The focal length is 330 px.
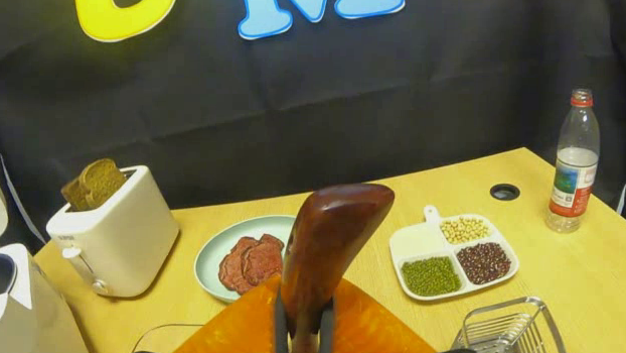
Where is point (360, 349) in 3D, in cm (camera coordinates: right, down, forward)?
(1.6, 6.3, 8.9)

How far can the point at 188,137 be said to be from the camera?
70.6cm

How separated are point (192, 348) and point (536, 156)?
74.3 cm

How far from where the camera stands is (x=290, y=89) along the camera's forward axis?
0.646 m

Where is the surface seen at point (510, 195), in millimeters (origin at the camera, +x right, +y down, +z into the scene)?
(354, 48, 504)

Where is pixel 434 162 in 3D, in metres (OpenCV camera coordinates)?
(0.279, -0.030, 0.707)

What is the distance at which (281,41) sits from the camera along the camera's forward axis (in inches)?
23.64

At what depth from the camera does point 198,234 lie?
0.613 m

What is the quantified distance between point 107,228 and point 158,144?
379 millimetres

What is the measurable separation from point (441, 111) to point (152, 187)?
1.995 feet

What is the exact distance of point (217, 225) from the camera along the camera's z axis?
2.072ft

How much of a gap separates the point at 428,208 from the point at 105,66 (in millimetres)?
791

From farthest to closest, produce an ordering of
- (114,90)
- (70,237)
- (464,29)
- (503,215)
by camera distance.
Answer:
(114,90) → (464,29) → (503,215) → (70,237)

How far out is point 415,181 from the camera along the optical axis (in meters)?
0.638

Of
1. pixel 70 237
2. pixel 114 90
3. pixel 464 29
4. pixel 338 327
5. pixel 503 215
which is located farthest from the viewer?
pixel 114 90

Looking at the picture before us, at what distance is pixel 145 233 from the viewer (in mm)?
484

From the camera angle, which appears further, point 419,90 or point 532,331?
point 419,90

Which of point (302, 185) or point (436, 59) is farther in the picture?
point (302, 185)

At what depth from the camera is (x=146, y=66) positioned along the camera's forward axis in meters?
0.626

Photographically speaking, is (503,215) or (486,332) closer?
(486,332)

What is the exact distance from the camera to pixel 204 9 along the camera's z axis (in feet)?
1.868

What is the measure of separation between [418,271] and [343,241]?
361 millimetres

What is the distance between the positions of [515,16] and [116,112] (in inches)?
38.86
